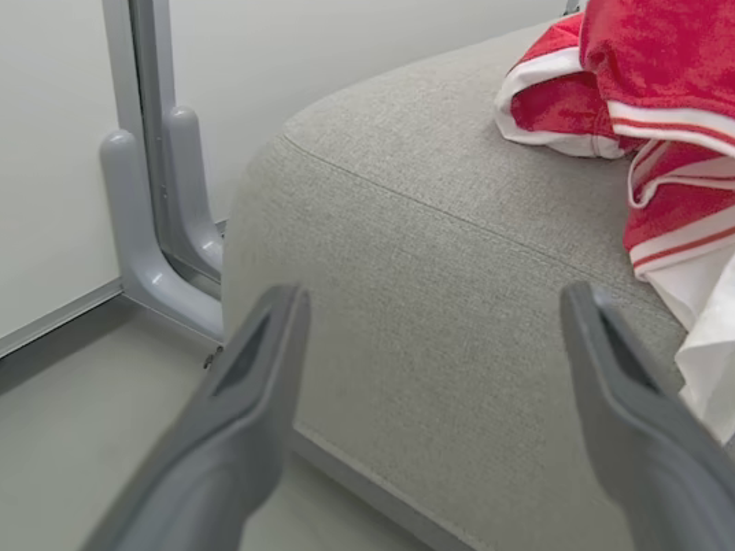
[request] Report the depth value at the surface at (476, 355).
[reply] 38.1 cm
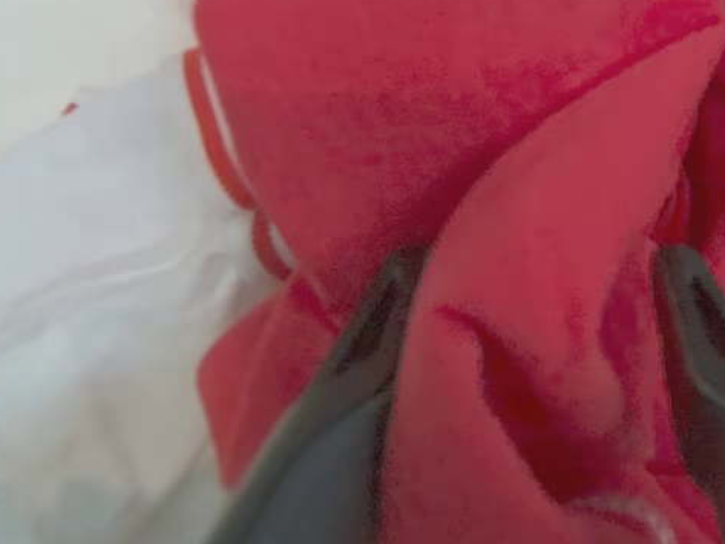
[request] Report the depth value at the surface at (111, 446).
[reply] 18.8 cm
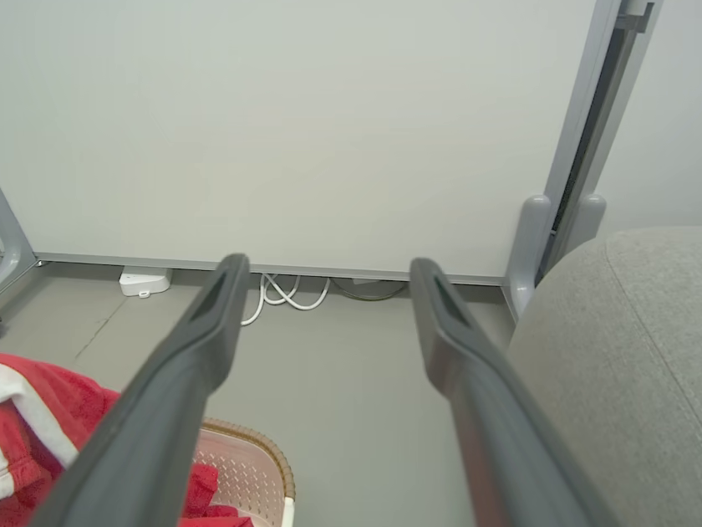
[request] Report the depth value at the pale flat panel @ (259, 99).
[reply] 56.2 cm
